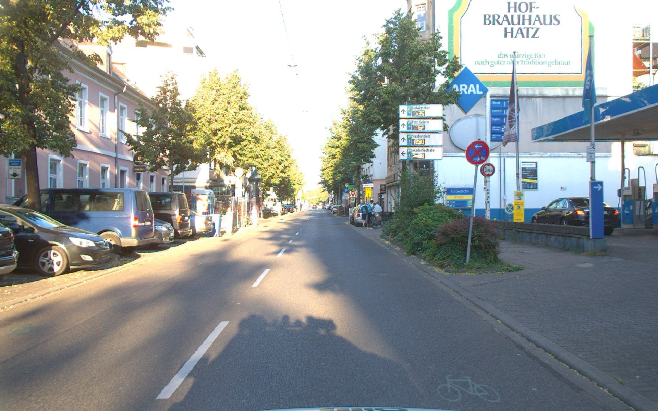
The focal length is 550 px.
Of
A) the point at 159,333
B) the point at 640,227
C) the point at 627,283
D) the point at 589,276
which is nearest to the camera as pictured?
the point at 159,333

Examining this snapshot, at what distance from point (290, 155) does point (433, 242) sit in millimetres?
55946

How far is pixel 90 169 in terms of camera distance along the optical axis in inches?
1164

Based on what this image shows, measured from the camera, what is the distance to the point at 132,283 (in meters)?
10.9

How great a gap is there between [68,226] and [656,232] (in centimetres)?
2010

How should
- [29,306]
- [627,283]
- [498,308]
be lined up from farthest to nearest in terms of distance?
1. [627,283]
2. [29,306]
3. [498,308]

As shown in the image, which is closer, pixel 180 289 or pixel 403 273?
pixel 180 289

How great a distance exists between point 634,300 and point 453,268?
179 inches

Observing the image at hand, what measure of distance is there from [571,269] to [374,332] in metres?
7.07

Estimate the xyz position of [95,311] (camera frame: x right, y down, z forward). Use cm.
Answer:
(-352, 154, 816)

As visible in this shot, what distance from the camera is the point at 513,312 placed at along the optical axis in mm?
7846

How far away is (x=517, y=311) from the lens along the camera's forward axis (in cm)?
784

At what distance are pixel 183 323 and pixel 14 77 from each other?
816cm

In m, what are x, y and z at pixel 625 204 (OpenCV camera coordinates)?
(12.33, 0.11, 23.41)

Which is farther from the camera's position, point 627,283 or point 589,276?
point 589,276

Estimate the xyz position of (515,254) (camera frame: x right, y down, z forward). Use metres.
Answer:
(5.06, 1.40, 15.44)

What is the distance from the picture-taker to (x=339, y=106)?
5282cm

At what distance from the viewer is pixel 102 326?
6.99m

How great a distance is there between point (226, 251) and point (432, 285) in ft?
30.4

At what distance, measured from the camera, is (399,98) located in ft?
79.6

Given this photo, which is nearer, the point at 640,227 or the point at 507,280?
the point at 507,280

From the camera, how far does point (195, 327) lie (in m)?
6.94

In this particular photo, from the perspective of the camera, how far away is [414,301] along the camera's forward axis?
29.1 feet
